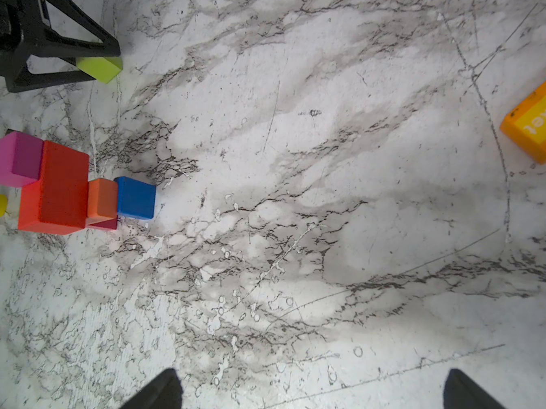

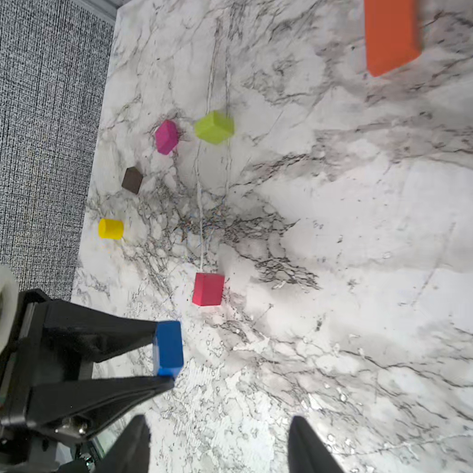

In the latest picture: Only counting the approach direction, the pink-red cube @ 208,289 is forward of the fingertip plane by 8 inches.
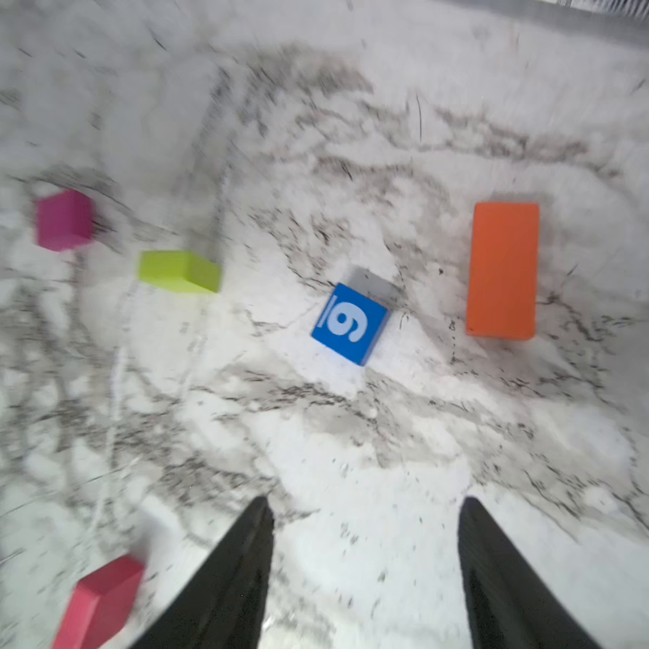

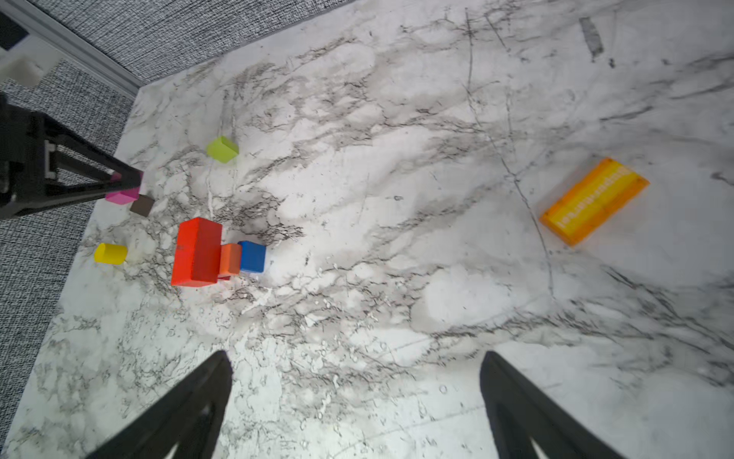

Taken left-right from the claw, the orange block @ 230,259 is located 5 inches to the left.
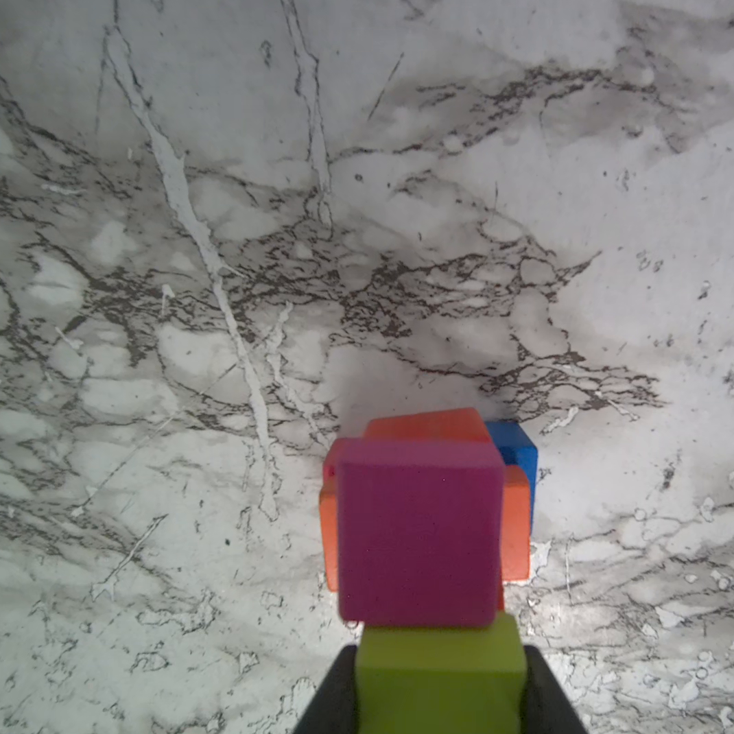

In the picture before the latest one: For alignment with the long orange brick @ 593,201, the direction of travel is right.
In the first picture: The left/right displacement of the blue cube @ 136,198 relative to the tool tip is 6 inches to the left.
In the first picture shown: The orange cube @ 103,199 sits 9 inches from the gripper's fingertips.
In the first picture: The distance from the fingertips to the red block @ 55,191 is 9 inches.
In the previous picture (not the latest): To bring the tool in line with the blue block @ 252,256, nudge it left.
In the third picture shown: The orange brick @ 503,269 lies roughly 5 inches from the fingertips.
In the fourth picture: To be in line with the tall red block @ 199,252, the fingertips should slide 6 inches to the left.
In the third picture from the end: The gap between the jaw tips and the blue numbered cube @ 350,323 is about 4 inches.
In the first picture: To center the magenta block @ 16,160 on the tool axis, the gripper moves 8 inches to the left and 2 inches up.
